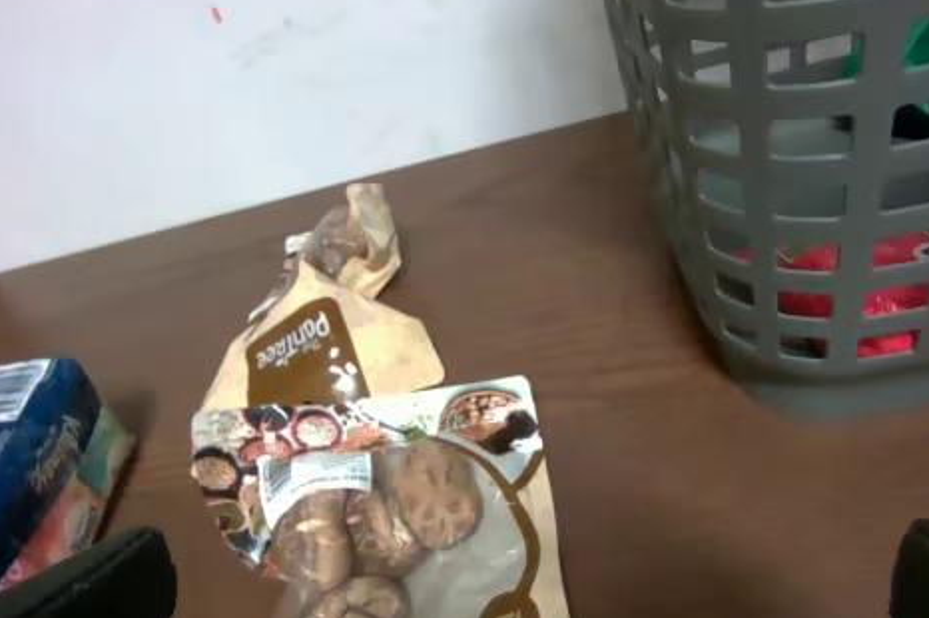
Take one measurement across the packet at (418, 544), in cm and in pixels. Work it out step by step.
True size ~ 12.8 cm
Opposite edges: (243, 559), (555, 533)
Size in the image = sqrt((555 - 243)**2 + (559 - 533)**2) = 313 px
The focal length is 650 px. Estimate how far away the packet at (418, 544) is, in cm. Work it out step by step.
Depth = focal length * true size / size in the image = 650 * 12.8 / 313 = 26.6 cm
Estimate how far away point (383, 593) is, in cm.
25.0
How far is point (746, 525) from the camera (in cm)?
25.8
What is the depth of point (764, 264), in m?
0.23
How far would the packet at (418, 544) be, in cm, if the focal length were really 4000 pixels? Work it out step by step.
Depth = focal length * true size / size in the image = 4000 * 12.8 / 313 = 163.6 cm
